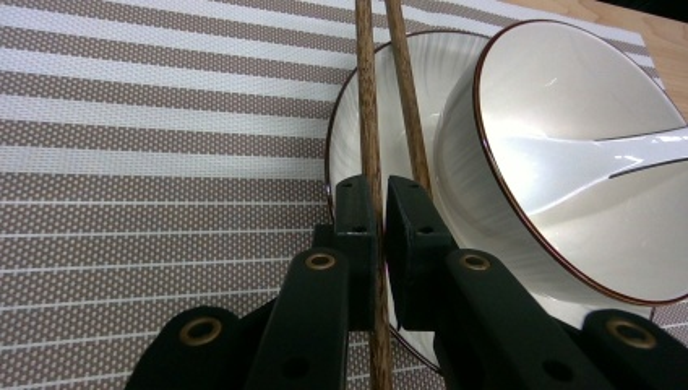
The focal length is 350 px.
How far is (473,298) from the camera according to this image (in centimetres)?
6.2

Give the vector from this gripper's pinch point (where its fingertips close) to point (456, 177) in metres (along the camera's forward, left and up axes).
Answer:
(0.014, -0.031, 0.014)

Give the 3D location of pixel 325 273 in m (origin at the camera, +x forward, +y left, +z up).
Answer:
(0.068, 0.004, -0.015)

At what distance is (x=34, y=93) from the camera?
5.74 inches

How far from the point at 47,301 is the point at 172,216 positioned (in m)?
0.050

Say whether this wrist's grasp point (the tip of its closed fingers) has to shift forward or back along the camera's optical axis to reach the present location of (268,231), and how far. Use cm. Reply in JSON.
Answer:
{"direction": "forward", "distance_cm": 4.3}

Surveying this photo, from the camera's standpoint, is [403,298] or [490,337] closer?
[490,337]

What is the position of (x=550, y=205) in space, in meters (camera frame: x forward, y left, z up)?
(0.157, -0.093, -0.005)

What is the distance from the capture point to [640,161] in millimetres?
149

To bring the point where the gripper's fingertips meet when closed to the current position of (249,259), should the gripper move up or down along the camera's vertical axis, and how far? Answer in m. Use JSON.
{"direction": "down", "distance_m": 0.020}

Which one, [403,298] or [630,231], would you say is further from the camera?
[630,231]

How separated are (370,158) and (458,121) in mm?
40

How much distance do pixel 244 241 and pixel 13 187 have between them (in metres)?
0.088

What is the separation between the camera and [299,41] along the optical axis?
196 mm

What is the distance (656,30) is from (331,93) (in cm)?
34.1

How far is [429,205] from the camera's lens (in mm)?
90

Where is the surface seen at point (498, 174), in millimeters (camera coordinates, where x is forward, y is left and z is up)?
(109, -48, 6)

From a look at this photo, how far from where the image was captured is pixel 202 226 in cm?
14.8

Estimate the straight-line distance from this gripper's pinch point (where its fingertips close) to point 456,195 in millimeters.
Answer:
37

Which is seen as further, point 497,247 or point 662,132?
point 662,132

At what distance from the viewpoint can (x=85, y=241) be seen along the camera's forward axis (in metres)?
0.134

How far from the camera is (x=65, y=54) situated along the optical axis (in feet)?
0.509

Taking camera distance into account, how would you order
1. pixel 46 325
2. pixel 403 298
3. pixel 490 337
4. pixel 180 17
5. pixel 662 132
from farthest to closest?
pixel 180 17 → pixel 662 132 → pixel 46 325 → pixel 403 298 → pixel 490 337

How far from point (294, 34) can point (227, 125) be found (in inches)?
2.74

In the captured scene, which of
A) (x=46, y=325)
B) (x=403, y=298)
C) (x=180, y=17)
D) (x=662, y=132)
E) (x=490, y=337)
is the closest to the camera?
(x=490, y=337)

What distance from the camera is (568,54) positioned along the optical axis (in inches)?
6.08

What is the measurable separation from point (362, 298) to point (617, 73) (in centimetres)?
16.2
